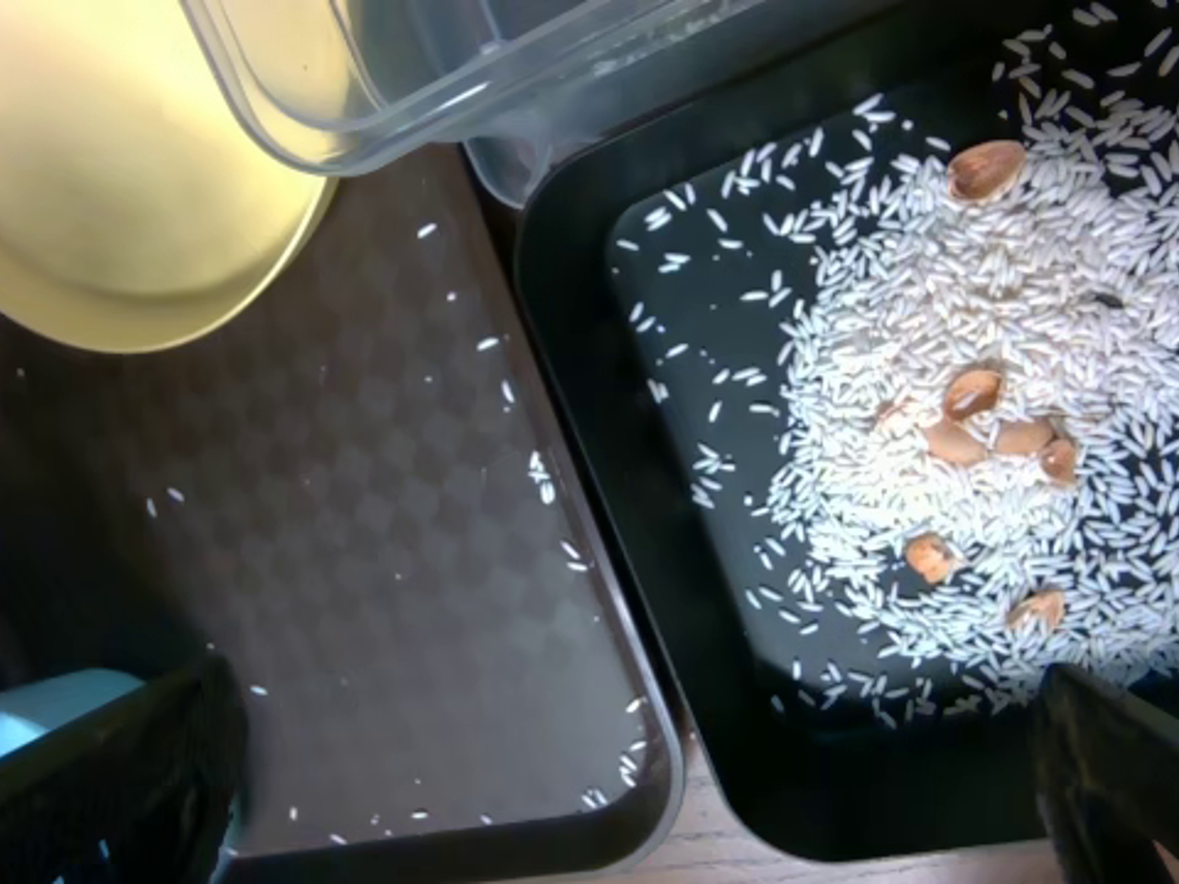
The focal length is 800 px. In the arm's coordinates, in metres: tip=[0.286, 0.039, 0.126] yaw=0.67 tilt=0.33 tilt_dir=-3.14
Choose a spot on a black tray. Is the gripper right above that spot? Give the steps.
Black tray: at (848, 794)
Where the gripper would land: (754, 457)
Offset right in the picture ~ 0.031 m
Offset up in the picture ~ -0.091 m
Picture right, in the arm's axes = (cos(yaw), sin(yaw)) = (cos(0.67), sin(0.67)) = (0.784, 0.621)
Picture up, in the arm's axes = (-sin(yaw), cos(yaw)) = (-0.621, 0.784)
Move = offset right * picture right + offset up * picture up = 0.031 * (0.784, 0.621) + (-0.091) * (-0.621, 0.784) = (0.081, -0.052) m
Goal = tip + move = (0.286, 0.039) + (0.081, -0.052) = (0.367, -0.013) m
Length of the move = sqrt(0.081**2 + (-0.052)**2) = 0.096 m
Lined up (within 0.02 m)? 0.096 >= 0.02, so no
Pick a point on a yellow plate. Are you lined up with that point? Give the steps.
Yellow plate: at (89, 192)
Where the gripper would land: (754, 457)
Offset right in the picture ~ -0.216 m
Offset up in the picture ~ 0.074 m
Picture right, in the arm's axes = (cos(yaw), sin(yaw)) = (cos(0.67), sin(0.67)) = (0.784, 0.621)
Picture up, in the arm's axes = (-sin(yaw), cos(yaw)) = (-0.621, 0.784)
Move = offset right * picture right + offset up * picture up = -0.216 * (0.784, 0.621) + 0.074 * (-0.621, 0.784) = (-0.215, -0.076) m
Goal = tip + move = (0.286, 0.039) + (-0.215, -0.076) = (0.071, -0.037) m
Length of the move = sqrt((-0.215)**2 + (-0.076)**2) = 0.228 m
Lined up (within 0.02 m)? 0.228 >= 0.02, so no
